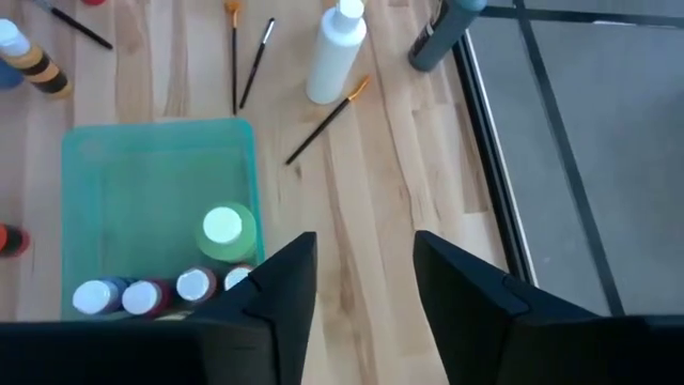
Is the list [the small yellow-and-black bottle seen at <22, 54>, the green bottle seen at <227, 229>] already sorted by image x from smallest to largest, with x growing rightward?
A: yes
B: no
A
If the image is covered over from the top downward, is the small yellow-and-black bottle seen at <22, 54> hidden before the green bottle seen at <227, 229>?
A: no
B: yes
B
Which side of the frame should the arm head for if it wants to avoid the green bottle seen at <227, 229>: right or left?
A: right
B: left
A
